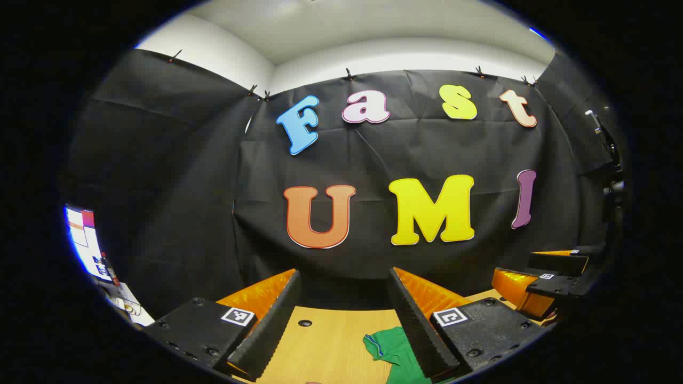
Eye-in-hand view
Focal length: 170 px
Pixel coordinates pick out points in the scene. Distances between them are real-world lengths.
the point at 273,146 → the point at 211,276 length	22.9 inches.
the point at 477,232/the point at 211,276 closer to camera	The point at 211,276.
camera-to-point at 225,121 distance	18.6 inches.
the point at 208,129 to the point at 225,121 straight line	3.3 inches.
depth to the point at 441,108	19.8 inches.
